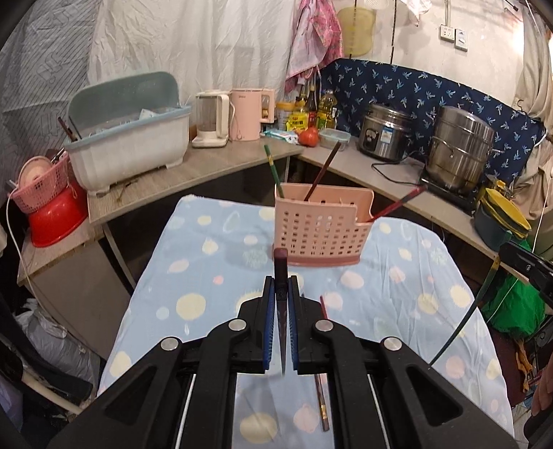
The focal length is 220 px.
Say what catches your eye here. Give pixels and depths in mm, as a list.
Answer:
- rice cooker (384,133): 861 mm
- dark red chopstick (281,268): 112 mm
- light blue spotted cloth (194,278): 380 mm
- pink perforated utensil holder (322,229): 383 mm
- dish bin (129,142): 473 mm
- brown chopstick (321,404): 219 mm

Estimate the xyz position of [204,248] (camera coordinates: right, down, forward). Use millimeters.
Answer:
(-151, 50, 444)

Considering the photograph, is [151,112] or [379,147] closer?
[151,112]

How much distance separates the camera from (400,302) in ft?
1.174

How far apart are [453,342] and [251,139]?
3.206 feet

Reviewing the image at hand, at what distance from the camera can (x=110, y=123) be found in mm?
556

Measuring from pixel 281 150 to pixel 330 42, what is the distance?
0.862m

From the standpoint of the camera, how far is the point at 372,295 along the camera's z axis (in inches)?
14.84

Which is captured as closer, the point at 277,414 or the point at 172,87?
the point at 277,414

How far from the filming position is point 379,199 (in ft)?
2.448

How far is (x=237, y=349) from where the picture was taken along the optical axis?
6.8cm

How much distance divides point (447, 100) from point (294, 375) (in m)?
1.312

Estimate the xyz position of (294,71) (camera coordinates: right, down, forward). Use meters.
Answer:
(0.098, -0.894, 1.071)

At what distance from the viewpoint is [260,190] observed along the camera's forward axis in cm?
111.6

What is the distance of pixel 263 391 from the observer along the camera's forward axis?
235mm

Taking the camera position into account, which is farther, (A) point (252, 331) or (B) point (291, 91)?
(B) point (291, 91)

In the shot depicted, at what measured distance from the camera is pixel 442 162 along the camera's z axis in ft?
2.177

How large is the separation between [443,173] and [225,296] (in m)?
0.875
